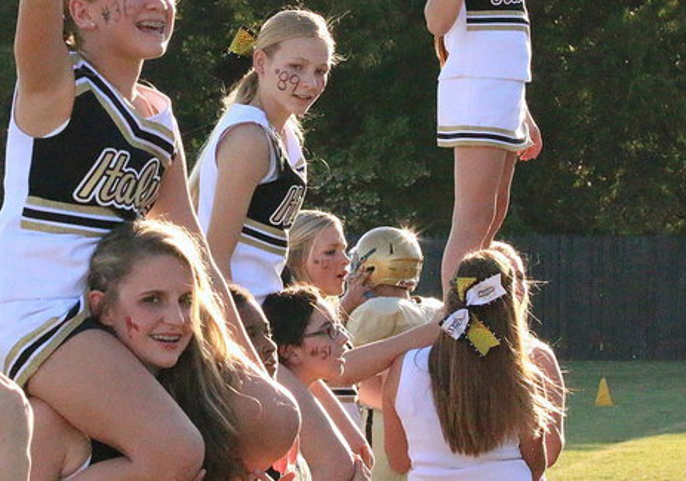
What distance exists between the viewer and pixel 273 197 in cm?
1059

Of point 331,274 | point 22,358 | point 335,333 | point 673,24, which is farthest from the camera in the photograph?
point 673,24

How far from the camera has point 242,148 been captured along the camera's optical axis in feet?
34.1

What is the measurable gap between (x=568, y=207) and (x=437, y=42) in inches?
2181

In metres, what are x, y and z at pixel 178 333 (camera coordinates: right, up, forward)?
(-0.34, -0.20, 7.33)

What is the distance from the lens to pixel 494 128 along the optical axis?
13.2 m

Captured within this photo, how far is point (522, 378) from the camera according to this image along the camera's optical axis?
37.1ft

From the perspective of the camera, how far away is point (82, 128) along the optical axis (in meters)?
7.64

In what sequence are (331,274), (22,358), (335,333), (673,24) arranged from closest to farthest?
1. (22,358)
2. (335,333)
3. (331,274)
4. (673,24)

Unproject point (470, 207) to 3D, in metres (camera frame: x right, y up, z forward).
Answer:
(0.49, 0.12, 13.36)

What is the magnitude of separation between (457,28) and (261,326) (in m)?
4.26

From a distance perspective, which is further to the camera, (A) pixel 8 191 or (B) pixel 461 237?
(B) pixel 461 237

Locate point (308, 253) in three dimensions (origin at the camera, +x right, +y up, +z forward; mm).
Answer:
(-124, -49, 12744)

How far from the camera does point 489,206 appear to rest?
1341cm

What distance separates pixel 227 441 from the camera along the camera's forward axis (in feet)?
24.4

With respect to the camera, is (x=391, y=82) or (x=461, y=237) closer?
(x=461, y=237)

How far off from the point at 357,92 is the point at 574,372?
12476mm

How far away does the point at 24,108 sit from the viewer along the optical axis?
7.59m

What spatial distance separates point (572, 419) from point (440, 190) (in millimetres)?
29203

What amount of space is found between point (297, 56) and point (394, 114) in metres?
54.1

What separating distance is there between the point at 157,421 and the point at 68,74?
92cm

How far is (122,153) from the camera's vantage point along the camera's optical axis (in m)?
7.76

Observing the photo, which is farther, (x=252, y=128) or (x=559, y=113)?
(x=559, y=113)
